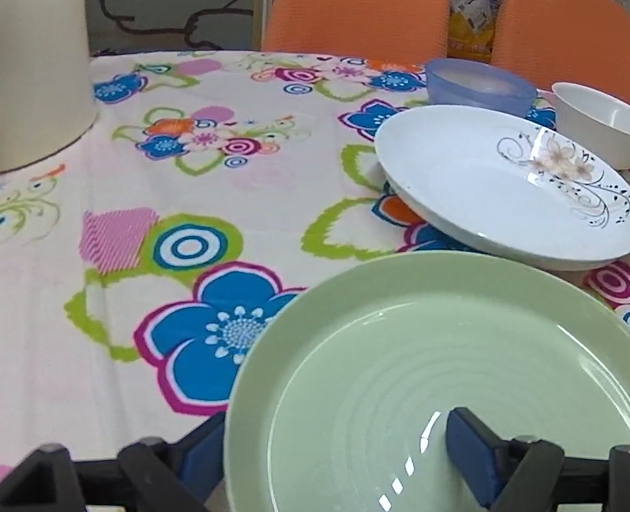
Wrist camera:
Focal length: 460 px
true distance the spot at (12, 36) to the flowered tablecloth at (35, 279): 7.0 inches
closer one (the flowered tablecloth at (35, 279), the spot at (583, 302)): the spot at (583, 302)
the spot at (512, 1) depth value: 32.0 inches
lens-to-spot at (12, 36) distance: 9.6 inches
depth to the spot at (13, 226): 9.8 inches
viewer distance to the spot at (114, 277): 8.6 inches
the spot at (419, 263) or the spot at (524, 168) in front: the spot at (419, 263)
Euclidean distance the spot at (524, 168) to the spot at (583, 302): 6.8 inches
